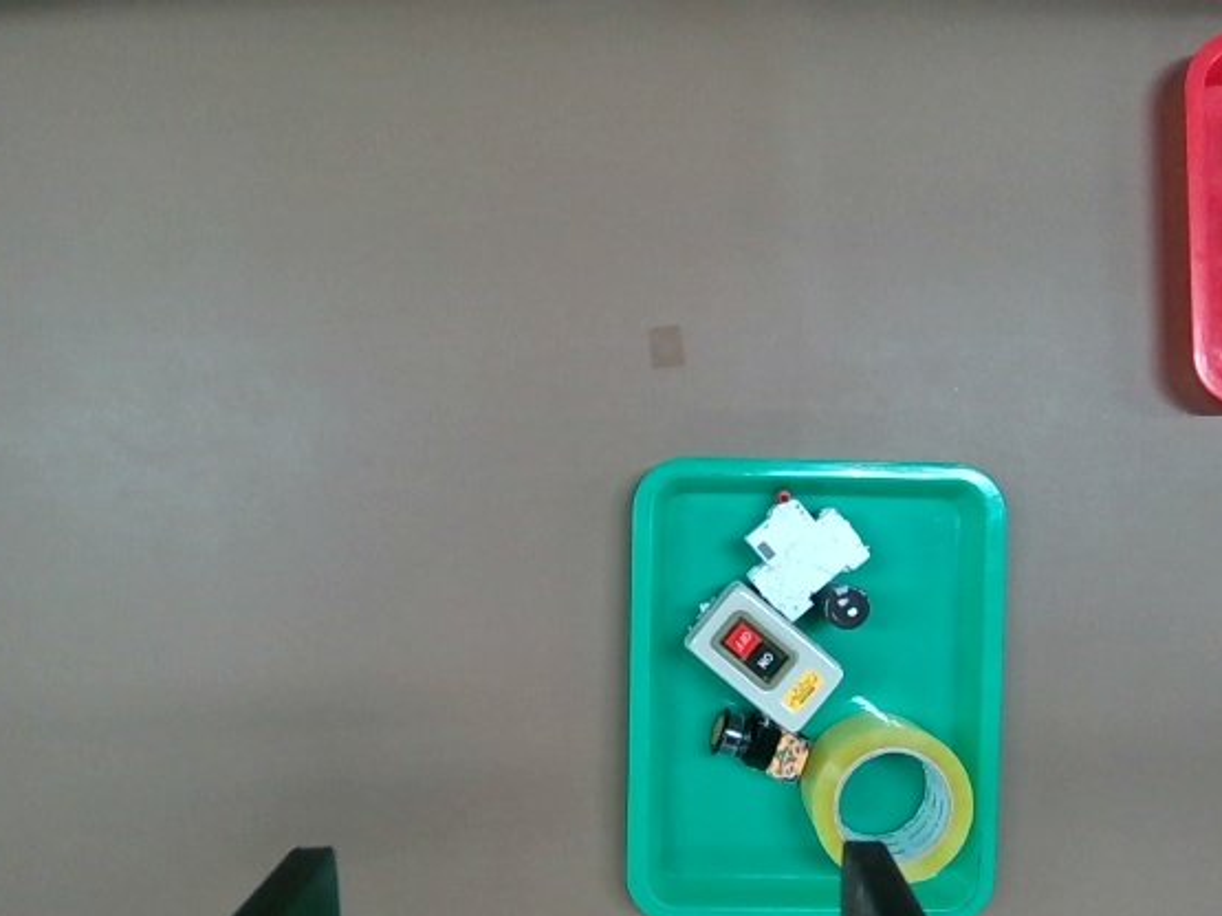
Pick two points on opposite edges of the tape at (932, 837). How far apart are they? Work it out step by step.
Physical size ≈ 11.7 cm
Opposite edges: (805, 772), (971, 816)
Size in the image = √((971 - 805)² + (816 - 772)²) = 172 px
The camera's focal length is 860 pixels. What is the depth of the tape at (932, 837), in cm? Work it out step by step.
Depth = focal length · physical size / size in the image = 860 · 11.7 / 172 = 58.5 cm
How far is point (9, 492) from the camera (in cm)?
62.2
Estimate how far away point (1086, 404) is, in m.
0.626
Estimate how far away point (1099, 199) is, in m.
0.623
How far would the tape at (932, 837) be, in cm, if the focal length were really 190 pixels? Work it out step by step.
Depth = focal length · physical size / size in the image = 190 · 11.7 / 172 = 12.9 cm
